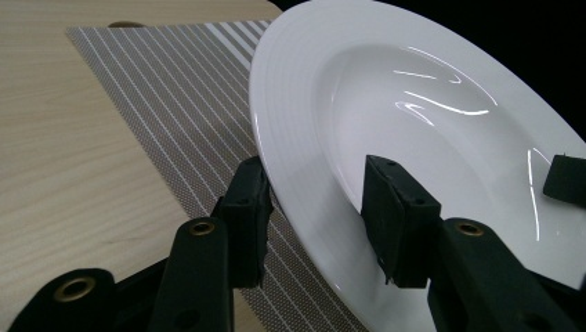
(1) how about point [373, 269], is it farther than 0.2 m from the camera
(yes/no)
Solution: no
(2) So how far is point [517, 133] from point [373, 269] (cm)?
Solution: I'd say 16.3 cm.
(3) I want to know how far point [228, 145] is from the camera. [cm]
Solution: Looks like 27.4 cm.
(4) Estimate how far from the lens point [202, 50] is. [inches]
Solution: Close to 13.8 in.
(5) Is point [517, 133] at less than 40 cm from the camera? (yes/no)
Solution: yes
